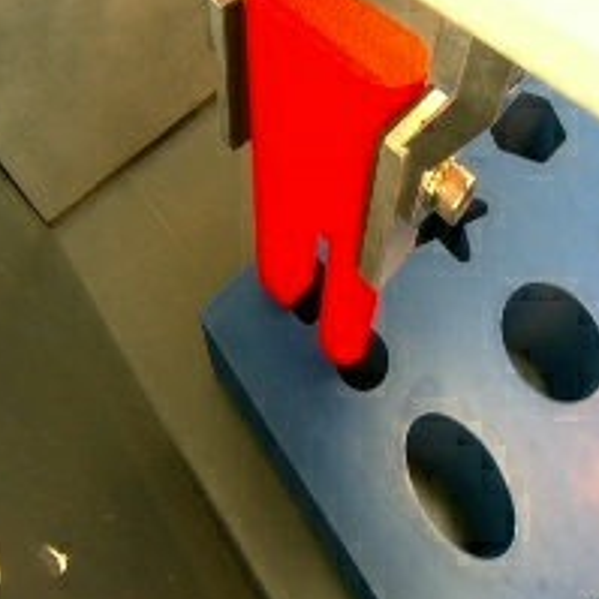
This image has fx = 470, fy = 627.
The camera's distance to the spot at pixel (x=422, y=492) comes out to 23 cm.
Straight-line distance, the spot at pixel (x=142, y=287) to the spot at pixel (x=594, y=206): 24 cm.
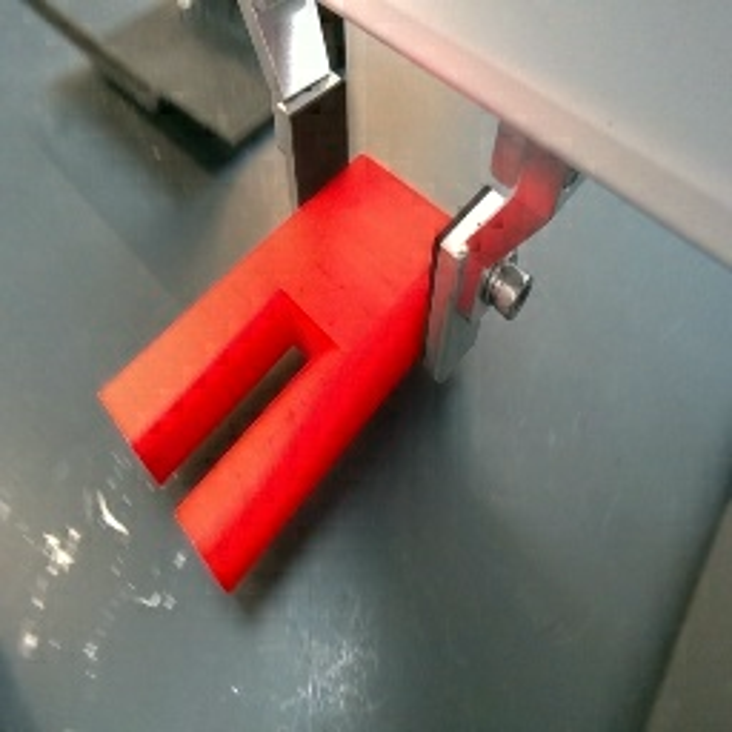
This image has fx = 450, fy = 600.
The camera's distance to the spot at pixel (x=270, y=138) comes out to 21 cm.
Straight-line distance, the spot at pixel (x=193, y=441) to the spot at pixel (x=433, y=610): 7 cm.
